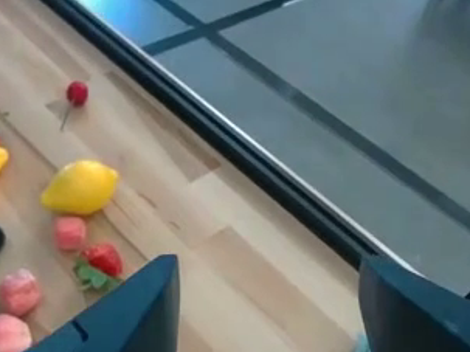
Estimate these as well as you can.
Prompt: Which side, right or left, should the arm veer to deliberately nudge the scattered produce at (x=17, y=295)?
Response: left

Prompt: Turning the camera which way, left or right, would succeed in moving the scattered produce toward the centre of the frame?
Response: left

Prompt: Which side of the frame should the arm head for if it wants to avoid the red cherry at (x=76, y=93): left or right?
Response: right

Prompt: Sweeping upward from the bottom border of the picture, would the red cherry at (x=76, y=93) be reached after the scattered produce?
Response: yes

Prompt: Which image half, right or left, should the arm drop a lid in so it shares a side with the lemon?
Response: left

